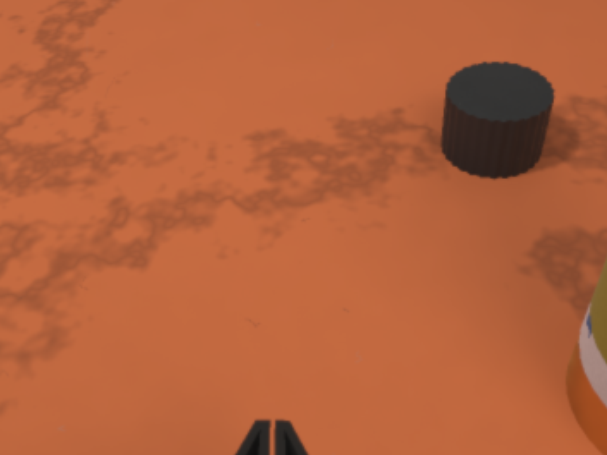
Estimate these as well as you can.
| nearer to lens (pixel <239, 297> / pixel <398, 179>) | pixel <239, 297> |
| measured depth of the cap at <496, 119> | 19.4 centimeters |
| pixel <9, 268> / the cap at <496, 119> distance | 15.0 centimeters |
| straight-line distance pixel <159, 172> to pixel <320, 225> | 6.1 centimeters |
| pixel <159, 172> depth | 22.3 centimeters |
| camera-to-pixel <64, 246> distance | 20.2 centimeters |
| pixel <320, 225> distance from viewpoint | 20.0 centimeters |
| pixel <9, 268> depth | 19.7 centimeters |
